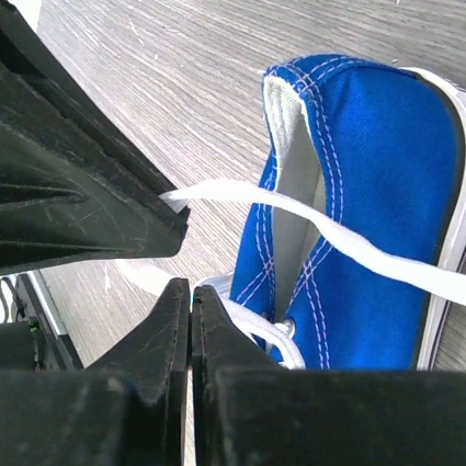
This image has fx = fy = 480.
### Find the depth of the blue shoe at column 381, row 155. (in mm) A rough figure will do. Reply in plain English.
Measured from the camera, the blue shoe at column 381, row 155 is 149 mm away.

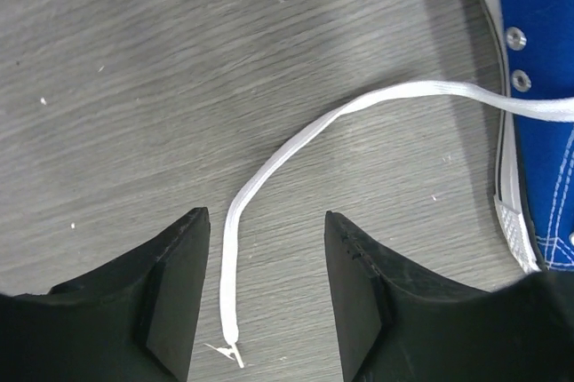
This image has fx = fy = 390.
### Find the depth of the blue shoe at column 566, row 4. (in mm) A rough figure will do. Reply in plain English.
Measured from the camera, the blue shoe at column 566, row 4 is 120 mm away.

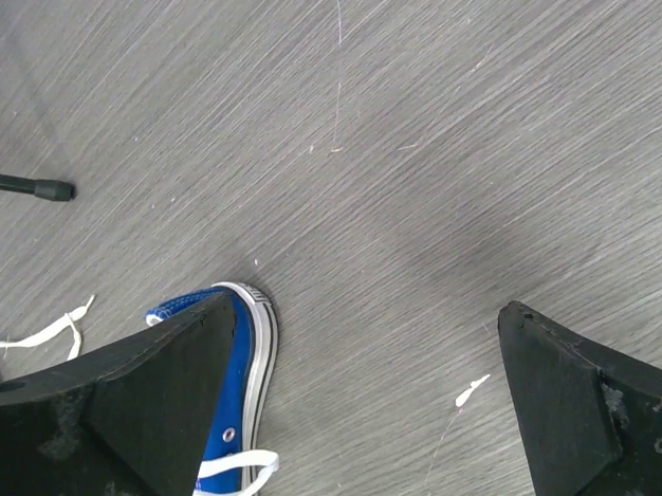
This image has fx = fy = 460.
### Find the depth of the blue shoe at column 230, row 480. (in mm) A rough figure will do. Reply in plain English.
Measured from the camera, the blue shoe at column 230, row 480 is 280 mm away.

